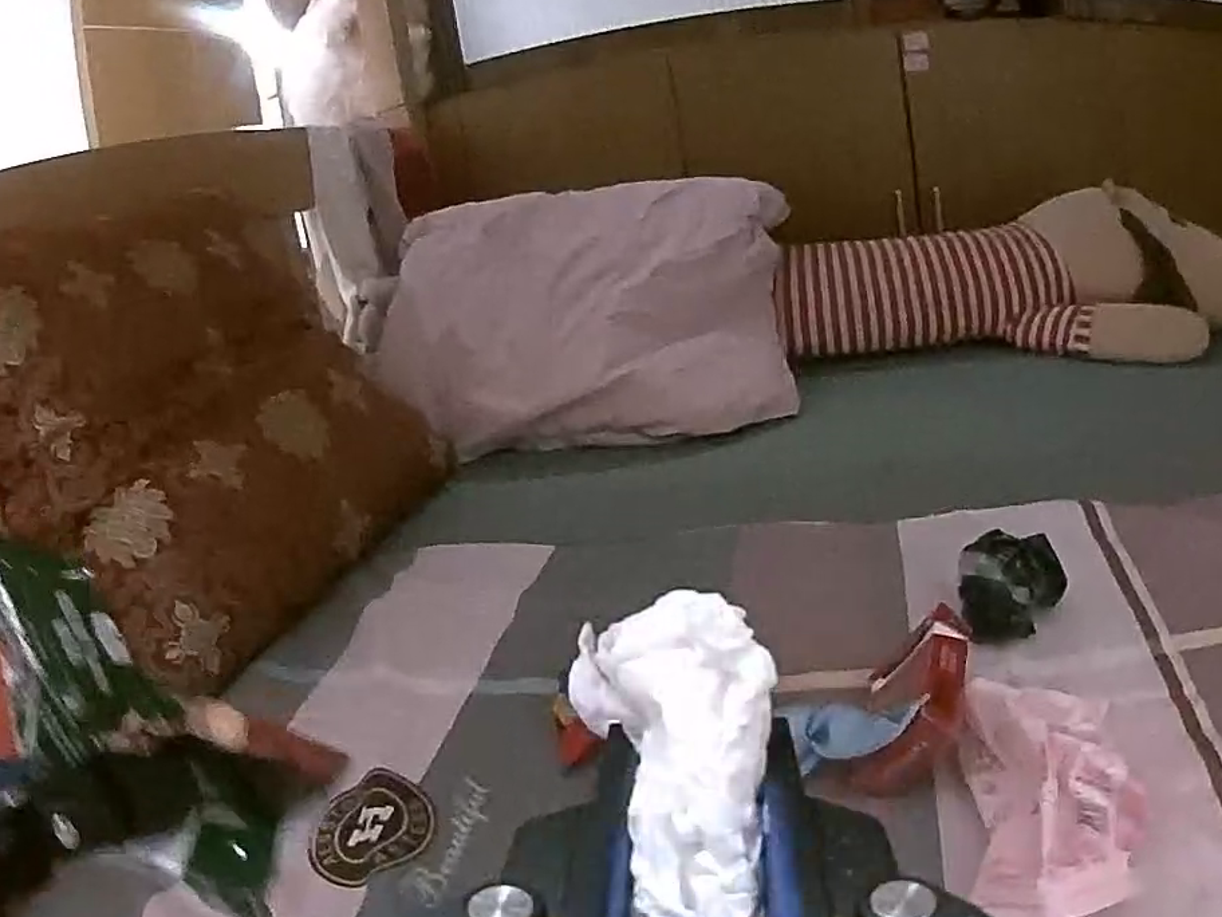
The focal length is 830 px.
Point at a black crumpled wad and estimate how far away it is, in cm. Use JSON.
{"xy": [1009, 582], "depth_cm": 44.5}
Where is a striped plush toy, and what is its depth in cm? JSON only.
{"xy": [998, 287], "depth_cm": 97.5}
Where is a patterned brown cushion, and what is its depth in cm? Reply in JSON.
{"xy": [153, 418], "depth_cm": 54.4}
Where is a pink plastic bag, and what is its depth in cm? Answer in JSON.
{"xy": [1052, 795], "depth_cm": 29.5}
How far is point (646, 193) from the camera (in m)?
1.051
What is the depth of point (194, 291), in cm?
61.8
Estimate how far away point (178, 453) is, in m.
0.546
